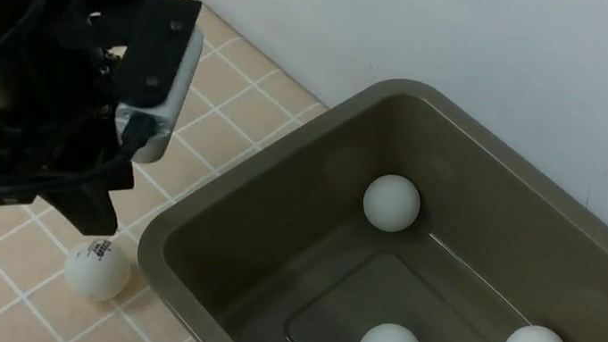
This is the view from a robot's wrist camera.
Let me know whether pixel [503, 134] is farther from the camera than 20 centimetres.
yes
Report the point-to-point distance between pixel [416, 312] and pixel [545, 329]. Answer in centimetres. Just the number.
8.7
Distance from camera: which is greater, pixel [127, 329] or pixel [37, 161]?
pixel [127, 329]
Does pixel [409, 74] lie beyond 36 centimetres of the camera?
yes
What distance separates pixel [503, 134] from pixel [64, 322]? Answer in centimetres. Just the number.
30.7
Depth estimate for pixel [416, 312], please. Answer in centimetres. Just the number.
53.8
